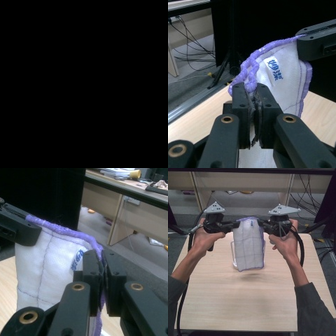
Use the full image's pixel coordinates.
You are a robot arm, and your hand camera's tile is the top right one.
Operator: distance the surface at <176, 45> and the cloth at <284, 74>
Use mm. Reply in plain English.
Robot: The distance from the surface at <176, 45> to the cloth at <284, 74> is 1646 millimetres.
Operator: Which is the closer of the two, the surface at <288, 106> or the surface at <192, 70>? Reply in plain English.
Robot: Between the surface at <288, 106> and the surface at <192, 70>, the one closer to the camera is the surface at <288, 106>.
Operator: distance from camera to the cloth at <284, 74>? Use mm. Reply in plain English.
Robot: The image puts the cloth at <284, 74> at a depth of 144 millimetres.
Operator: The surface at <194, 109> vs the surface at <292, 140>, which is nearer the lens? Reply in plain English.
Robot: In the comparison between the surface at <194, 109> and the surface at <292, 140>, the closer to the camera is the surface at <292, 140>.
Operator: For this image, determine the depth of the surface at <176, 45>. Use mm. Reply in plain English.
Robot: The camera's distance to the surface at <176, 45> comes out to 1517 millimetres.
